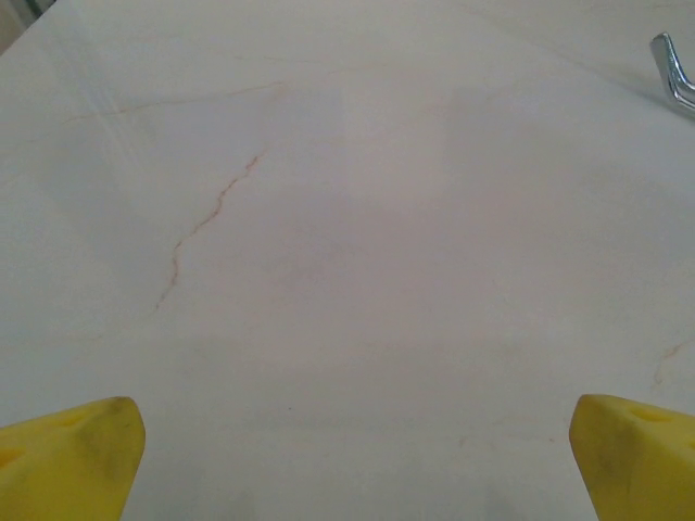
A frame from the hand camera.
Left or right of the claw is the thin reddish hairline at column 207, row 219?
left
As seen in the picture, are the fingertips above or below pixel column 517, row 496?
above
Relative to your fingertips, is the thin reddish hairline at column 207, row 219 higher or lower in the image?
higher
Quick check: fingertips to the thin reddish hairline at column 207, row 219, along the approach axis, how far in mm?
117
